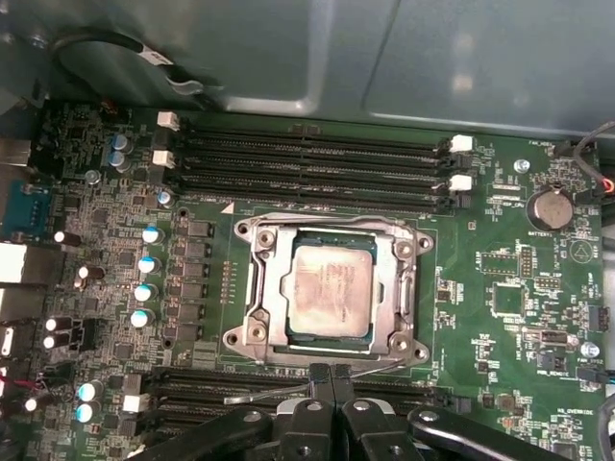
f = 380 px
please estimate depth for the pale square cpu at pixel 329,289
A: 10.3 centimetres
B: 18.6 centimetres
B
Confirm or deny: the pale square cpu at pixel 329,289 is wider than 2.3 centimetres.
A: Yes
B: No
A
